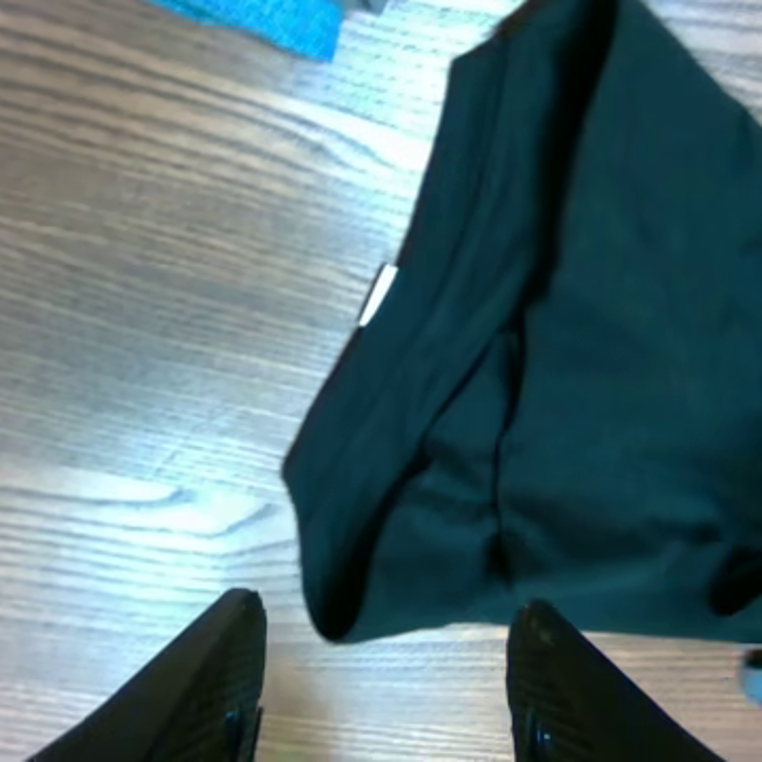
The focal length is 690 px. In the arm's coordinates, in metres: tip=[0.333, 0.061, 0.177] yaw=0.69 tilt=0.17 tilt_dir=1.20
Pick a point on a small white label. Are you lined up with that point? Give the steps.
Small white label: at (386, 274)
Spot straight below the gripper: (319, 295)
Gap right in the image ≈ 0.026 m
Gap up in the image ≈ 0.008 m
Image right, in the arm's axes = (cos(yaw), sin(yaw)) = (cos(0.69), sin(0.69)) = (0.771, 0.637)
Image up, in the arm's axes = (-sin(yaw), cos(yaw)) = (-0.637, 0.771)
Move = gap right * image right + gap up * image up = 0.026 * (0.771, 0.637) + 0.008 * (-0.637, 0.771) = (0.015, 0.023) m
New position = tip + move = (0.333, 0.061) + (0.015, 0.023) = (0.348, 0.084) m
Distance to move = sqrt(0.015^2 + 0.023^2) = 0.027 m
Lined up (within 0.02 m)? 0.027 >= 0.02, so no
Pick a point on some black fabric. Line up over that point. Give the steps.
Black fabric: at (678, 382)
Spot straight below the gripper: (319, 295)
Gap right in the image ≈ 0.157 m
Gap up in the image ≈ -0.043 m
Image right, in the arm's axes = (cos(yaw), sin(yaw)) = (cos(0.69), sin(0.69)) = (0.771, 0.637)
Image up, in the arm's axes = (-sin(yaw), cos(yaw)) = (-0.637, 0.771)
Move = gap right * image right + gap up * image up = 0.157 * (0.771, 0.637) + (-0.043) * (-0.637, 0.771) = (0.148, 0.067) m
New position = tip + move = (0.333, 0.061) + (0.148, 0.067) = (0.481, 0.128) m
Distance to move = sqrt(0.148^2 + 0.067^2) = 0.162 m
Lined up already (within 0.02 m)? 0.162 >= 0.02, so no
